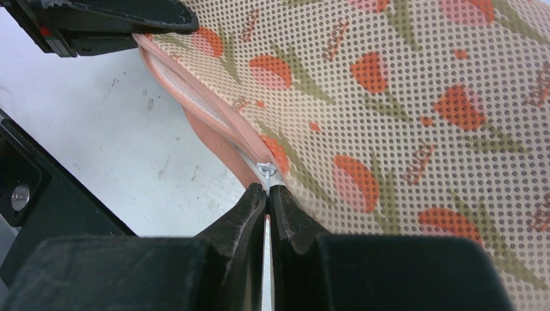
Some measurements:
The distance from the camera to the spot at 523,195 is 12.3 cm.
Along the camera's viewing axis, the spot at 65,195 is 29.6 cm out.
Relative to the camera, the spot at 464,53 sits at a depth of 13.7 cm.
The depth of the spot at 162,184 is 25.4 cm.
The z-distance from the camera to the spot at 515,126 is 12.8 cm.
